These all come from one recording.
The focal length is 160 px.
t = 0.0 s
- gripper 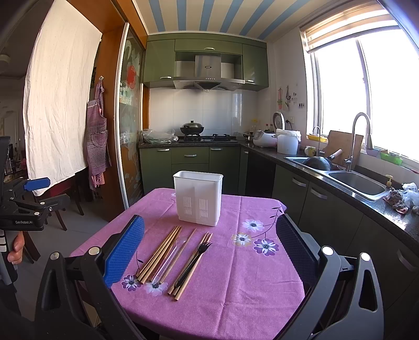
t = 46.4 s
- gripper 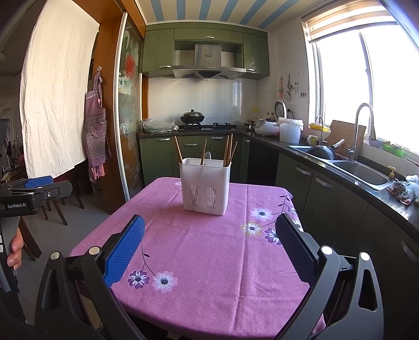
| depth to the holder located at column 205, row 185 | 45.2 cm. |
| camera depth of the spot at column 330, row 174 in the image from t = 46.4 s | 62.3 cm. |
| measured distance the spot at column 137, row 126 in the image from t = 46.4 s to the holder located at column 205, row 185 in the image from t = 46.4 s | 176.6 cm. |
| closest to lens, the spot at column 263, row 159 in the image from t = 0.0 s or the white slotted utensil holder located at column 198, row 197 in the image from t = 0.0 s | The white slotted utensil holder located at column 198, row 197 in the image from t = 0.0 s. |
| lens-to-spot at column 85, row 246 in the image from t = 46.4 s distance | 30.4 cm. |
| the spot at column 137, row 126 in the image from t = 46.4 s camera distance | 185.1 cm. |
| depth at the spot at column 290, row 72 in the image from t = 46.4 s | 151.1 cm. |
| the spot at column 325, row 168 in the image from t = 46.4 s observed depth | 65.5 cm. |
